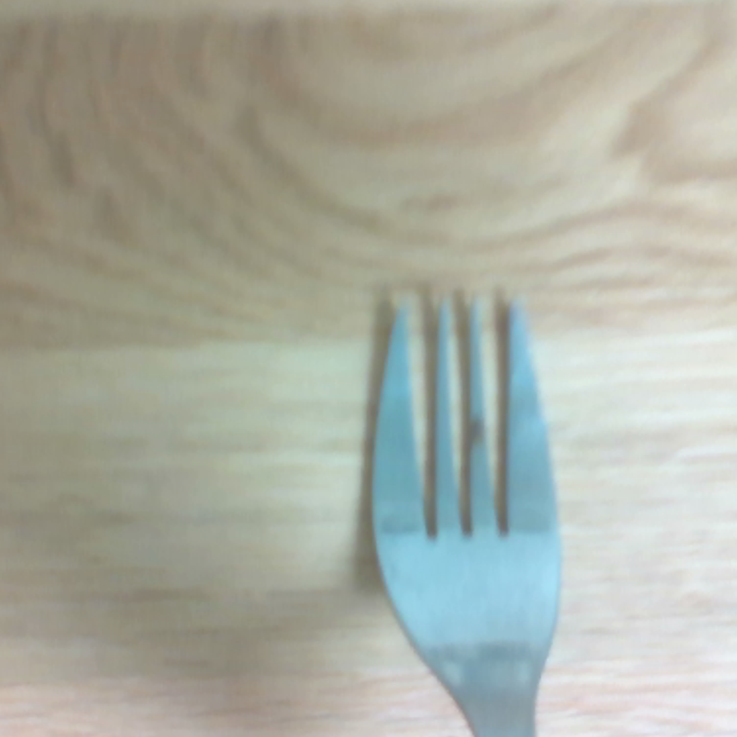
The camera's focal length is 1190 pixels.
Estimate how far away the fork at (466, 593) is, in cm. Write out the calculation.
Real size ~ 2.5 cm
Endpoints: (392, 601), (558, 585)
Apparent size = sqrt((558 - 392)**2 + (601 - 585)**2) = 167 px
Distance from the camera = focal length * real size / apparent size = 1190 * 2.5 / 167 = 17.8 cm
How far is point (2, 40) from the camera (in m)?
0.18
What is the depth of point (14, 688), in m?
0.18
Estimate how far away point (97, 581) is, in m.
0.18
